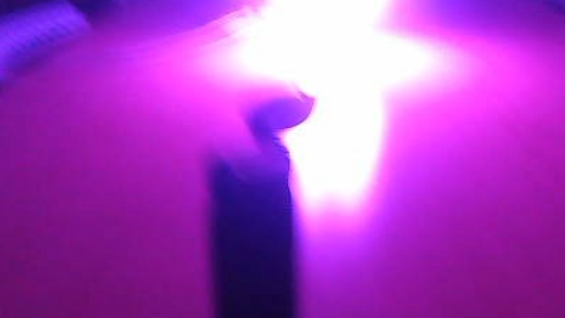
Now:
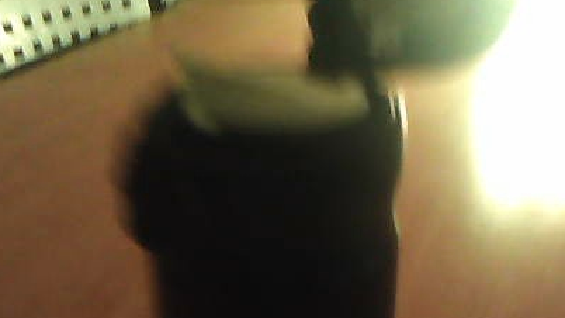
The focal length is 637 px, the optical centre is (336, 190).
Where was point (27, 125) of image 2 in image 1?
out of view
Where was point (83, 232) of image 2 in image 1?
[50, 269]
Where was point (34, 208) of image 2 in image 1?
[0, 260]
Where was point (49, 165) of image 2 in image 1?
out of view
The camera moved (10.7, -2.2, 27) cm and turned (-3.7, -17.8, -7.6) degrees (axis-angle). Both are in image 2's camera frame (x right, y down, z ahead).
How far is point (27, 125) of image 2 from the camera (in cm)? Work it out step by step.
In image 1: out of view, so can't triangulate
Depth by eye ≈ 69.9 cm
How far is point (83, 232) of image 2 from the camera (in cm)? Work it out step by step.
In image 1: (50, 269)
Lens distortion: small
With the camera's turn undone = (50, 269) rotated by (3.7, 17.8, 7.6) degrees = (261, 200)
Disparity in x = 261 − 83 = 178 px
Pixels from centre = 261 − 336 = -75 px
Depth = (focal length × move right − pixels from centre × move ahead) / disparity = (637 × 10.7 − (-75) × 27) / 178 = (6815.9 − (-2025)) / 178 = 8840.9 / 178 = 49.7 cm
